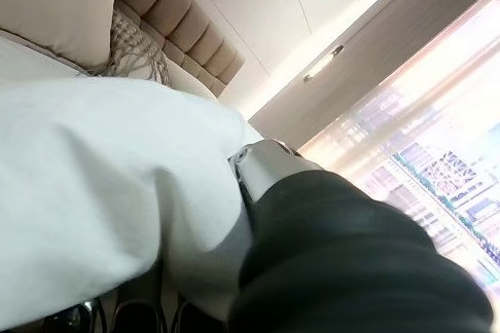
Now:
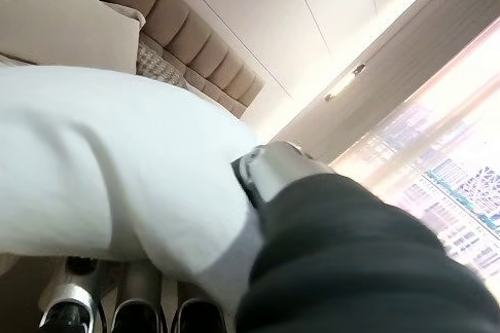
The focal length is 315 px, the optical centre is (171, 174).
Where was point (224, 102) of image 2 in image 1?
[203, 78]
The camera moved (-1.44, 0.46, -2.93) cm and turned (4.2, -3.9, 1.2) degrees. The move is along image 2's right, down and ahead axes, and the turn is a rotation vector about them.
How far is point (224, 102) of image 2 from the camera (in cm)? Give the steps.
Same point in image 1: (203, 78)
Lens distortion: small
With the camera's turn undone = (203, 78) rotated by (-4.2, 3.9, -1.2) degrees = (222, 101)
Disparity in x = 222 - 224 = -2 px, too small to triangulate
Estimated depth ≈ 208.8 cm
